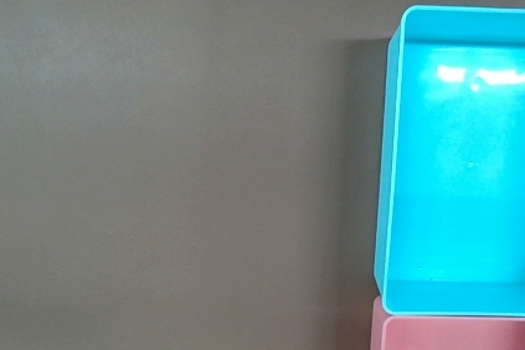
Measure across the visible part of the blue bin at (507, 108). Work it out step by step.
Physical span ~ 32.0 cm
Opposite edges: (497, 315), (516, 10)
Span in the image = sqrt((516 - 497)**2 + (315 - 10)**2) = 306 px
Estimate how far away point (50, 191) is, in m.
0.60
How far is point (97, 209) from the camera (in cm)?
60.2
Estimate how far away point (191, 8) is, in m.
0.56
